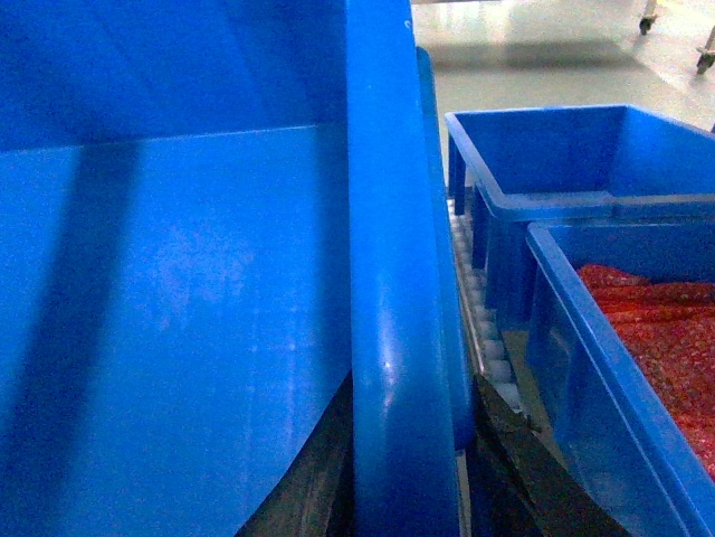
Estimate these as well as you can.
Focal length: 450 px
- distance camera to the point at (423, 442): 6.9 cm
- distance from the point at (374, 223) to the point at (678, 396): 36.5 cm
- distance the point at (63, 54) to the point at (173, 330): 16.9 cm
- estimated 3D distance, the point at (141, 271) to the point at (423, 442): 24.3 cm
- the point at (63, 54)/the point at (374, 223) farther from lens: the point at (63, 54)
